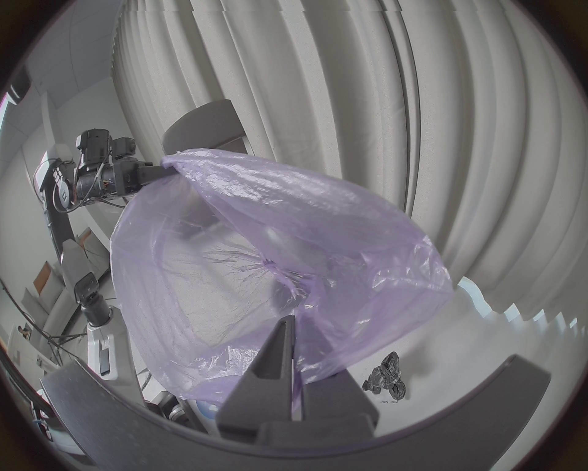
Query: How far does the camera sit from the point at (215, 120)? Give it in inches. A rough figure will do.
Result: 22 in
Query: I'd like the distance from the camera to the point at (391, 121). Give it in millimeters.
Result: 236 mm
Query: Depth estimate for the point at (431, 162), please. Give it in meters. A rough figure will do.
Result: 0.24 m
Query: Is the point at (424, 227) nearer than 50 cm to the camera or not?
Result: yep
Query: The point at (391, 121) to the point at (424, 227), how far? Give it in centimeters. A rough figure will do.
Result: 27 cm
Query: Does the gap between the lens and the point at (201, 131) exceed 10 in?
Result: yep
